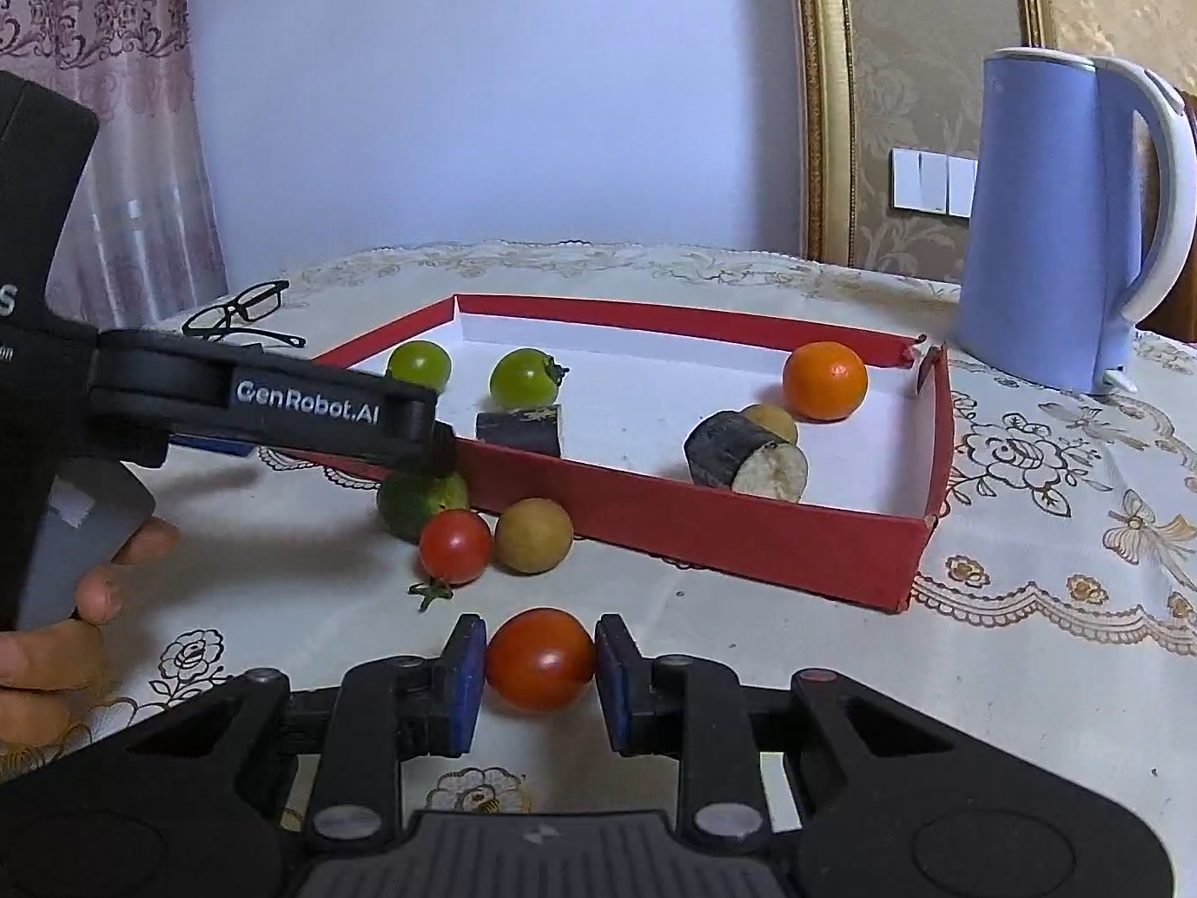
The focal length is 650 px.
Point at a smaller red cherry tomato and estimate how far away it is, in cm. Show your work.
Location: (456, 546)
Opposite edges: (455, 510), (455, 585)
Size in the image = 585 - 510 = 75 px
True size ≈ 2.5 cm
Distance = focal length · true size / size in the image = 650 · 2.5 / 75 = 21.7 cm
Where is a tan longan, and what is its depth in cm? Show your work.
Location: (534, 536)
Opposite edges: (494, 536), (573, 536)
Size in the image = 573 - 494 = 79 px
True size ≈ 2.7 cm
Distance = focal length · true size / size in the image = 650 · 2.7 / 79 = 22.2 cm
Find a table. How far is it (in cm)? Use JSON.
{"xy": [1068, 592], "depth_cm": 17.4}
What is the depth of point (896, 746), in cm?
7.0
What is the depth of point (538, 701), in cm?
12.5
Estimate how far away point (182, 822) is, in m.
0.051
